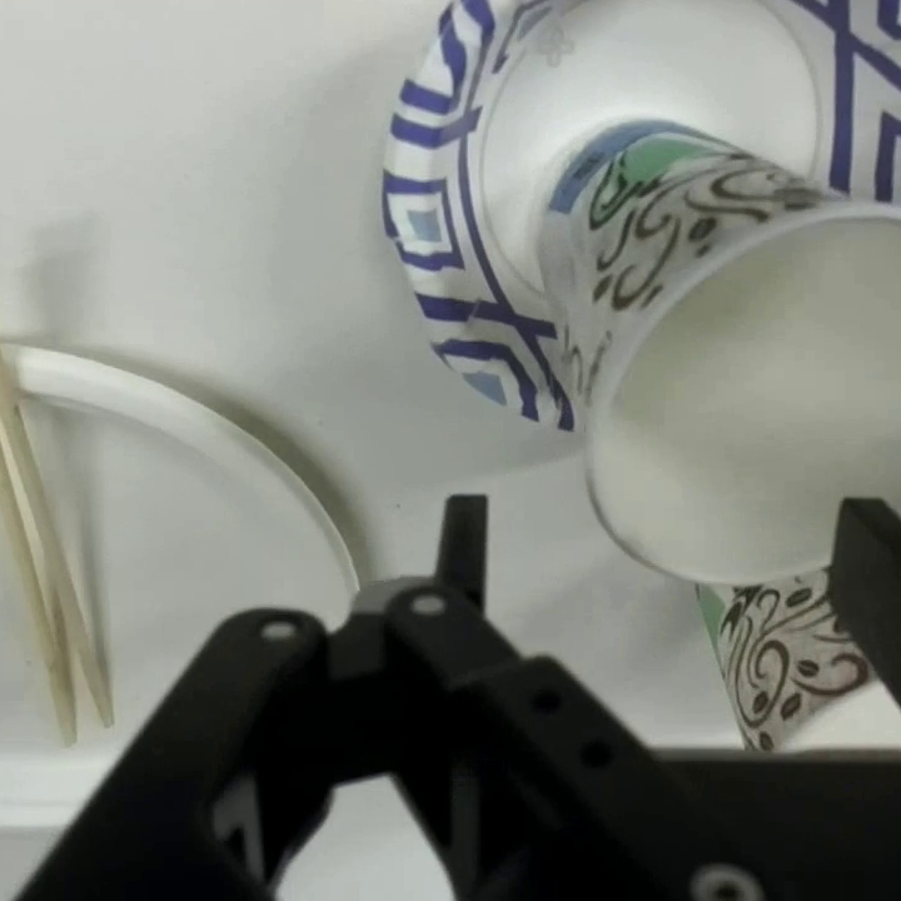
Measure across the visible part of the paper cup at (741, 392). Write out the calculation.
True span ~ 7.9 cm
Edges: (676, 575), (816, 184)
Span in pixels = sqrt((816 - 676)**2 + (575 - 184)**2) = 415 px
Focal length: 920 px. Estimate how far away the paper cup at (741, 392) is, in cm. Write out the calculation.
Distance = focal length * true span / span in pixels = 920 * 7.9 / 415 = 17.5 cm
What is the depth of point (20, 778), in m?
0.37
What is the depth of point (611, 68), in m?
0.25
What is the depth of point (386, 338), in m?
0.28
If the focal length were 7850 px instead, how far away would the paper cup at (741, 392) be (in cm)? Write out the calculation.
Distance = focal length * true span / span in pixels = 7850 * 7.9 / 415 = 149.4 cm
